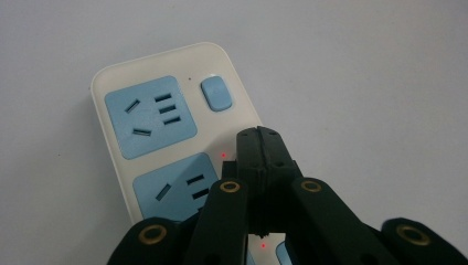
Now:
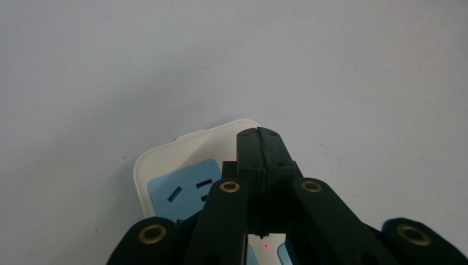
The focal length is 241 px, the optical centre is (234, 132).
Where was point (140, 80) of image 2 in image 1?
[107, 17]
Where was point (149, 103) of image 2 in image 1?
[116, 38]
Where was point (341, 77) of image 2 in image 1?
[314, 19]
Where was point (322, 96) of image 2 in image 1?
[294, 36]
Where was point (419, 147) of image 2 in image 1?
[392, 85]
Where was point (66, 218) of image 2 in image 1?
[29, 143]
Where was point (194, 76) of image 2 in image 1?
[163, 15]
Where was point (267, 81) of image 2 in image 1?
[238, 20]
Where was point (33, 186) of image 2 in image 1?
out of view
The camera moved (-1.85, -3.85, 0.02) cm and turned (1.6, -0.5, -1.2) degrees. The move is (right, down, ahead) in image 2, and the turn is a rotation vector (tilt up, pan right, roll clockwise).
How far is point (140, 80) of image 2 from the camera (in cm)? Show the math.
Match in image 1: (107, 17)
Lens distortion: small
Corrected for the turn = (107, 17) rotated by (-1.6, 0.5, 1.2) degrees = (114, 23)
Shift in y = 23 - 80 = -57 px
Pixels from centre = 23 - 132 = -109 px
Depth = (focal length * move down - pixels from centre * move ahead) / shift = (241 * (-3.85) - (-109) * 0.02) / (-57) = (-927.85 - (-2.18)) / (-57) = -925.67 / (-57) = 16.2 cm
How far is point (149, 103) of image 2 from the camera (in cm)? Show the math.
Match in image 1: (116, 38)
Lens distortion: small
Corrected for the turn = (116, 38) rotated by (-1.6, 0.5, 1.2) degrees = (122, 44)
Shift in y = 44 - 103 = -59 px
Pixels from centre = 44 - 132 = -88 px
Depth = (focal length * move down - pixels from centre * move ahead) / shift = (241 * (-3.85) - (-88) * 0.02) / (-59) = (-927.85 - (-1.76)) / (-59) = -926.09 / (-59) = 15.7 cm
